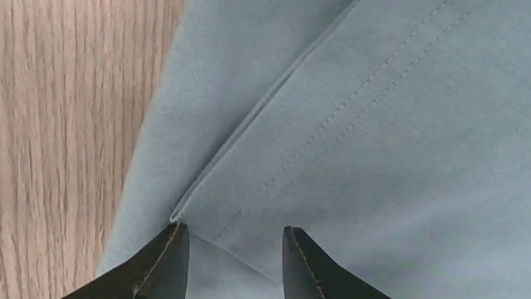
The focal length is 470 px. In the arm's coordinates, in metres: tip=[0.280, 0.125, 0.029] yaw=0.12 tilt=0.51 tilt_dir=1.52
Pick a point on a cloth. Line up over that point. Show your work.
Cloth: pixel (392, 84)
Where the gripper would land: (229, 222)
Offset right in the image ~ 0.050 m
Offset up in the image ~ 0.046 m
Image right, in the arm's axes = (cos(yaw), sin(yaw)) = (cos(0.12), sin(0.12)) = (0.993, 0.120)
Image up, in the arm's axes = (-sin(yaw), cos(yaw)) = (-0.120, 0.993)
Move = offset right * image right + offset up * image up = 0.050 * (0.993, 0.120) + 0.046 * (-0.120, 0.993) = (0.044, 0.052) m
New position = tip + move = (0.280, 0.125) + (0.044, 0.052) = (0.324, 0.177) m
Distance to move = sqrt(0.044**2 + 0.052**2) = 0.068 m
Lined up before the move (within 0.02 m)? 0.068 >= 0.02, so no
